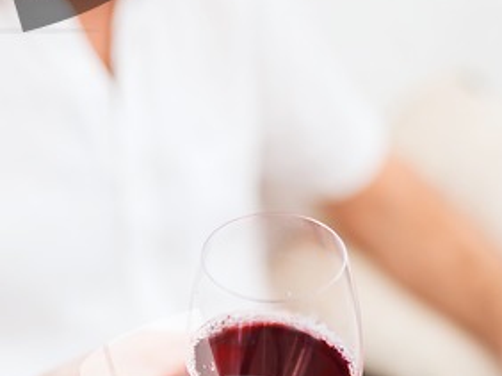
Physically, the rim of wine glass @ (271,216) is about 2.5 inches in length.
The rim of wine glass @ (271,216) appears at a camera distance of 29.7 inches.
